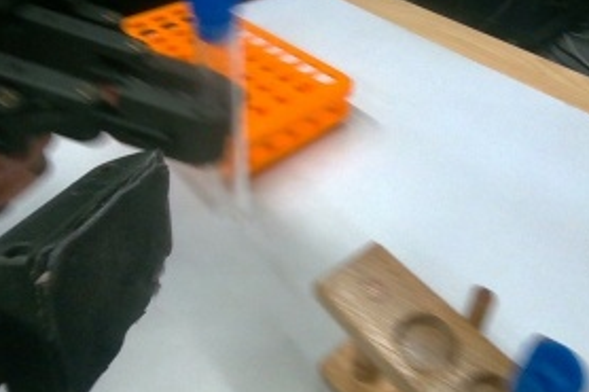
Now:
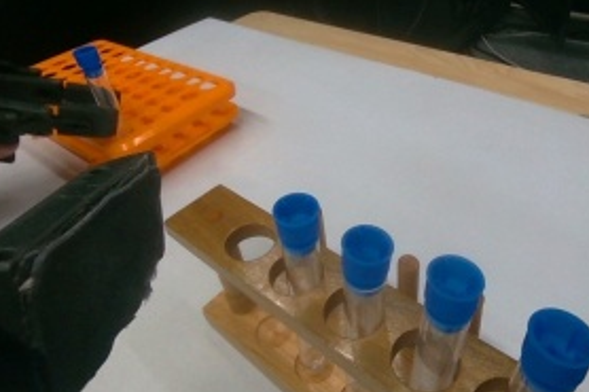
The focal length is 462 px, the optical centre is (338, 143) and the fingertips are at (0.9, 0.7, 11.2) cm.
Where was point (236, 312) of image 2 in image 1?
[359, 379]
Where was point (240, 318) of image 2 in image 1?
[362, 386]
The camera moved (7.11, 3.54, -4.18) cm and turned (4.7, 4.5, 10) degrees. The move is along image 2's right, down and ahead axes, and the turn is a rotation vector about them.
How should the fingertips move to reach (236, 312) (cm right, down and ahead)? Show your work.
Match in image 1: (359, 379)
Lens distortion: small
Corrected for the turn = (359, 379) rotated by (-4.7, -4.5, -10) degrees = (369, 423)
Parallax in x = 369 - 236 = 133 px
Pixels from centre = 369 - 338 = 31 px
Depth = (focal length * move right - pixels from centre * move ahead) / parallax = (462 * 7.11 - 31 * (-4.18)) / 133 = (3284.82 - (-129.58)) / 133 = 3414.4 / 133 = 25.7 cm
Right of the camera = (x - centre x) * depth / focal length = (236 - 338) * 25.7 / 462 = -5.7 cm
Down from the camera = (y - centre y) * depth / focal length = (312 - 143) * 25.7 / 462 = 9.4 cm
From the fingertips = (right, down, depth) - fingertips = (-5.7, 9.4, 25.7) - (0.9, 0.7, 11.2) = (-6.6, 8.7, 14.5) cm
Would closing now pinch that exact spot? no
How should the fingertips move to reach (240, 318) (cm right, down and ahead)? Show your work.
Match in image 1: (362, 386)
Lens distortion: small
Corrected for the turn = (362, 386) rotated by (-4.7, -4.5, -10) degrees = (373, 430)
Parallax in x = 373 - 240 = 133 px
Pixels from centre = 373 - 338 = 35 px
Depth = (focal length * move right - pixels from centre * move ahead) / parallax = (462 * 7.11 - 35 * (-4.18)) / 133 = (3284.82 - (-146.3)) / 133 = 3431.12 / 133 = 25.8 cm
Right of the camera = (x - centre x) * depth / focal length = (240 - 338) * 25.8 / 462 = -5.5 cm
Down from the camera = (y - centre y) * depth / focal length = (318 - 143) * 25.8 / 462 = 9.8 cm
From the fingertips = (right, down, depth) - fingertips = (-5.5, 9.8, 25.8) - (0.9, 0.7, 11.2) = (-6.4, 9.1, 14.6) cm
Would closing now pinch that exact spot? no
